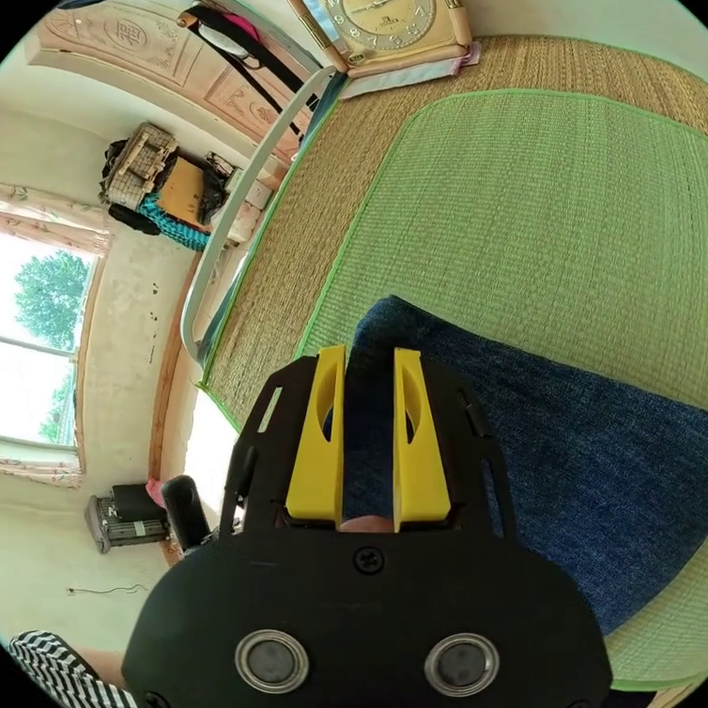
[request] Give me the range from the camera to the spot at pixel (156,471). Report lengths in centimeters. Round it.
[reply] Around 267 centimeters
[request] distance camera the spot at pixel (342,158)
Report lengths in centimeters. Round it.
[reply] Around 46 centimeters
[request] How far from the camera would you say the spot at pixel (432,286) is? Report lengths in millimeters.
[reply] Around 309 millimeters
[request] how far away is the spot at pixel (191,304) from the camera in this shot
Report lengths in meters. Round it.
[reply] Around 0.56 meters
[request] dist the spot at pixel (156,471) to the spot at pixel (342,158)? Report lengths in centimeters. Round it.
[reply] Around 388 centimeters
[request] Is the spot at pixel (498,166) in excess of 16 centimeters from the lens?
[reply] Yep
